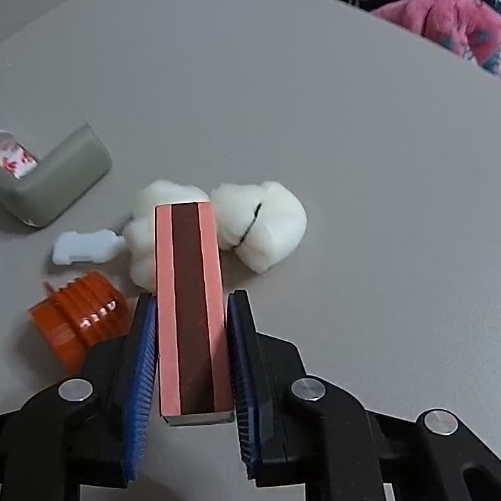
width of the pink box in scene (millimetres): 18
